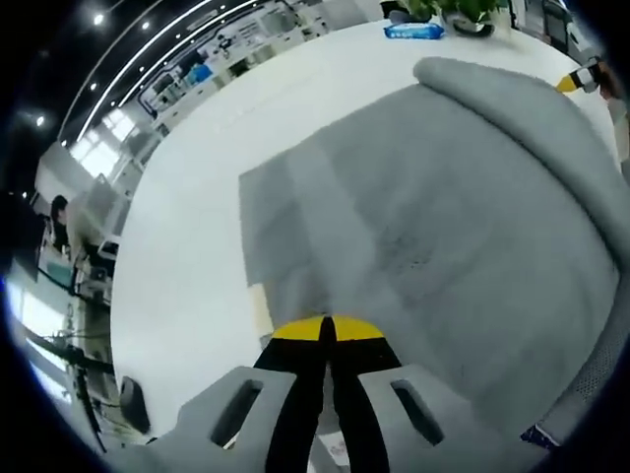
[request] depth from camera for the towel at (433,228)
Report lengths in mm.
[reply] 128 millimeters
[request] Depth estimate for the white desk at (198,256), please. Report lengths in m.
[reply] 0.203 meters
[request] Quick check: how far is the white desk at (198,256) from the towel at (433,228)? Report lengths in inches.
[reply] 9.1 inches
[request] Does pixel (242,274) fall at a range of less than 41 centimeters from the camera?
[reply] yes
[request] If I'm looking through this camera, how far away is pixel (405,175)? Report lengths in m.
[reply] 0.157 meters
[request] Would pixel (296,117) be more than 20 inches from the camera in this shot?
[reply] no
